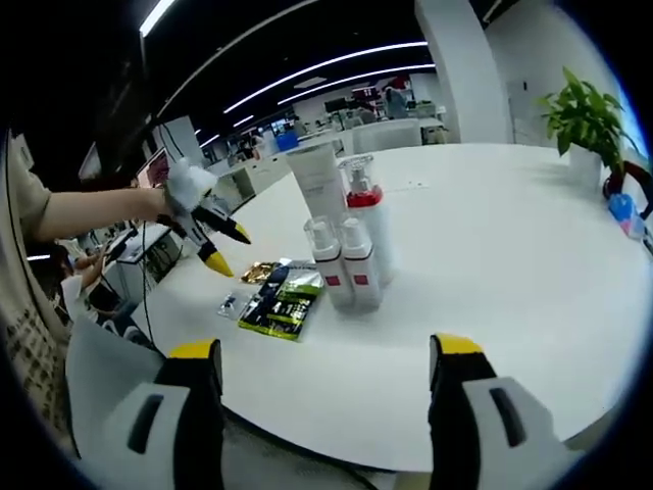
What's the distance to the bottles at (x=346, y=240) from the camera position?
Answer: Roughly 0.216 meters.
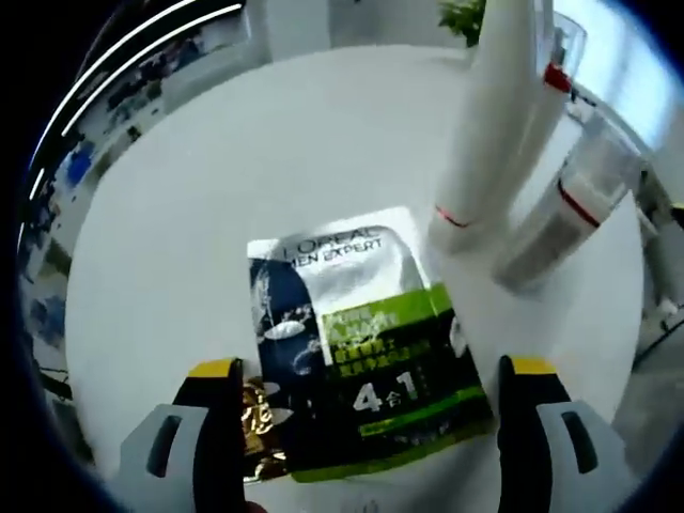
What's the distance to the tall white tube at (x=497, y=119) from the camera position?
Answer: Roughly 0.061 meters.
